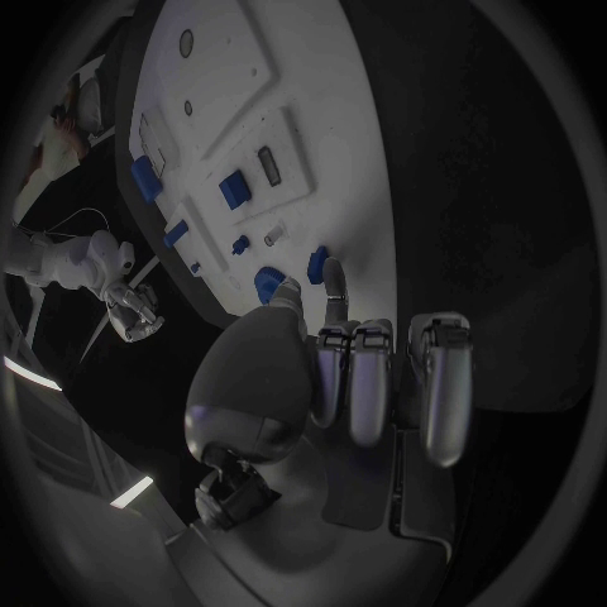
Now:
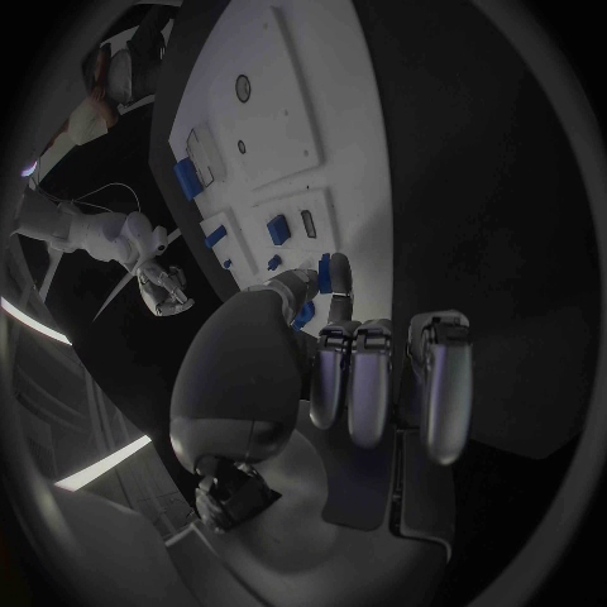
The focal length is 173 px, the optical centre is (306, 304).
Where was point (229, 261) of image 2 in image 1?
[197, 264]
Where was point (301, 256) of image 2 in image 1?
[269, 222]
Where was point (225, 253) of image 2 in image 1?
[191, 255]
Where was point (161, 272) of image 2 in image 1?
[127, 291]
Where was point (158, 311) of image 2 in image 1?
[128, 337]
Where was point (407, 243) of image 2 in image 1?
[403, 151]
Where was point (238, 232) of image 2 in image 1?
[199, 222]
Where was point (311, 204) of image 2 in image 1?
[268, 134]
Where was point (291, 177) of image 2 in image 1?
[243, 119]
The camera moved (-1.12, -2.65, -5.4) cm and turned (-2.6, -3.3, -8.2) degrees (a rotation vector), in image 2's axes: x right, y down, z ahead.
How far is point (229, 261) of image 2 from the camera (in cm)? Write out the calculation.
Match in image 1: (197, 264)
Lens distortion: too large to triangulate
Depth ≈ 34.3 cm
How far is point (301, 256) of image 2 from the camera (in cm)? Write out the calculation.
Match in image 1: (269, 222)
Lens distortion: too large to triangulate
Depth ≈ 21.5 cm
